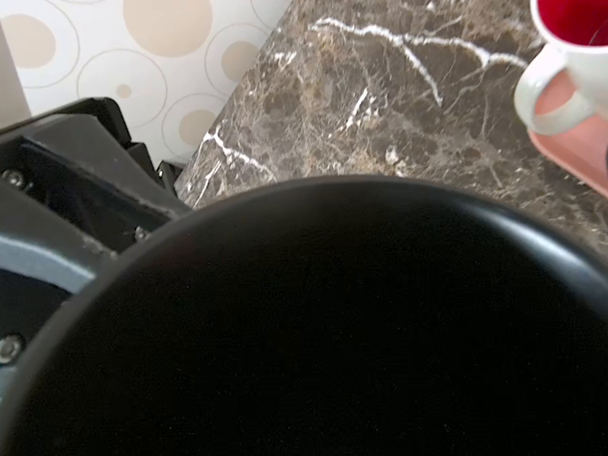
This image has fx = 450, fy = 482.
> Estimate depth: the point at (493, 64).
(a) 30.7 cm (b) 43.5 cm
a
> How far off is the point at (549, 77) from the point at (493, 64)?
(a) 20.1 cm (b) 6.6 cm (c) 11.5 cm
c
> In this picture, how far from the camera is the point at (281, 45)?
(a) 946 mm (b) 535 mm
b
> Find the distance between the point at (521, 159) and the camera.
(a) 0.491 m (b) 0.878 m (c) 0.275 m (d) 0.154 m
c
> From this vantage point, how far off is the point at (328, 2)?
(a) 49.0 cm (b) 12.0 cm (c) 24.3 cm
a
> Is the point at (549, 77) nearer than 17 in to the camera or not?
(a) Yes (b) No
a
